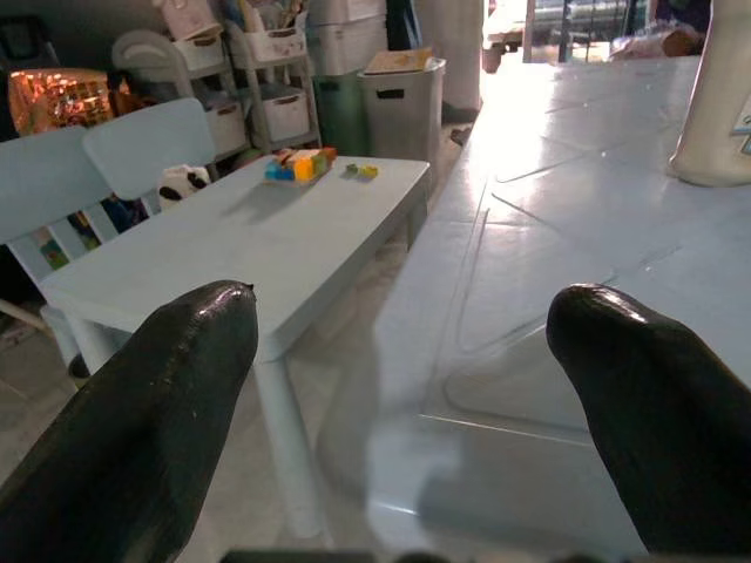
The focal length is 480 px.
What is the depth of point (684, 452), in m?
0.065
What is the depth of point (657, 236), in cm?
23.4
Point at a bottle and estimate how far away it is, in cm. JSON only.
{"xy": [712, 153], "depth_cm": 26.3}
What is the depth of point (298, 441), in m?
0.738
